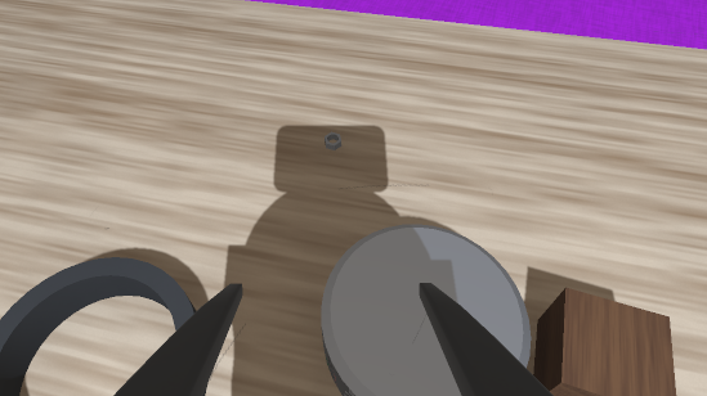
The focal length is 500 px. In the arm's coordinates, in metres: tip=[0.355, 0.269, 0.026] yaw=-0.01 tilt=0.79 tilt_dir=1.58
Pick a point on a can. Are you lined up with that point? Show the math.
Can: pixel (399, 334)
Going straight down, the gripper lands at: (336, 390)
Offset right in the image ≈ 0.026 m
Offset up in the image ≈ 0.012 m
Image right, in the arm's axes = (cos(yaw), sin(yaw)) = (cos(-0.01), sin(-0.01)) = (1.000, -0.010)
Image up, in the arm's axes = (-sin(yaw), cos(yaw)) = (0.010, 1.000)
Move = offset right × image right + offset up × image up = 0.026 × (1.000, -0.010) + 0.012 × (0.010, 1.000) = (0.026, 0.012) m
New position = tip + move = (0.355, 0.269) + (0.026, 0.012) = (0.381, 0.281) m
Length of the move = √(0.026² + 0.012²) = 0.029 m
Lined up (within 0.02 m)? 0.029 ≥ 0.02, so no
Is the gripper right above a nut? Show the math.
Nut: pixel (332, 138)
Going straight down, the gripper lands at: (336, 390)
Offset right in the image ≈ 0.000 m
Offset up in the image ≈ 0.143 m
Image right, in the arm's axes = (cos(yaw), sin(yaw)) = (cos(-0.01), sin(-0.01)) = (1.000, -0.010)
Image up, in the arm's axes = (-sin(yaw), cos(yaw)) = (0.010, 1.000)
Move = offset right × image right + offset up × image up = 0.000 × (1.000, -0.010) + 0.143 × (0.010, 1.000) = (0.001, 0.143) m
New position = tip + move = (0.355, 0.269) + (0.001, 0.143) = (0.356, 0.412) m
Length of the move = √(0.001² + 0.143²) = 0.143 m
Lined up (within 0.02 m)? 0.143 ≥ 0.02, so no
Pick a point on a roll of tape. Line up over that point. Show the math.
Roll of tape: pixel (32, 329)
Going straight down, the gripper lands at: (336, 390)
Offset right in the image ≈ -0.138 m
Offset up in the image ≈ 0.023 m
Image right, in the arm's axes = (cos(yaw), sin(yaw)) = (cos(-0.01), sin(-0.01)) = (1.000, -0.010)
Image up, in the arm's axes = (-sin(yaw), cos(yaw)) = (0.010, 1.000)
Move = offset right × image right + offset up × image up = -0.138 × (1.000, -0.010) + 0.023 × (0.010, 1.000) = (-0.138, 0.024) m
New position = tip + move = (0.355, 0.269) + (-0.138, 0.024) = (0.217, 0.293) m
Length of the move = √((-0.138)² + 0.024²) = 0.140 m
Lined up to begin with (within 0.02 m)? 0.140 ≥ 0.02, so no
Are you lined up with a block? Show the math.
Block: pixel (608, 363)
Going straight down, the gripper lands at: (336, 390)
Offset right in the image ≈ 0.101 m
Offset up in the image ≈ 0.001 m
Image right, in the arm's axes = (cos(yaw), sin(yaw)) = (cos(-0.01), sin(-0.01)) = (1.000, -0.010)
Image up, in the arm's axes = (-sin(yaw), cos(yaw)) = (0.010, 1.000)
Move = offset right × image right + offset up × image up = 0.101 × (1.000, -0.010) + 0.001 × (0.010, 1.000) = (0.101, 0.000) m
New position = tip + move = (0.355, 0.269) + (0.101, 0.000) = (0.456, 0.269) m
Length of the move = √(0.101² + 0.000²) = 0.101 m
Lined up (within 0.02 m)? 0.101 ≥ 0.02, so no
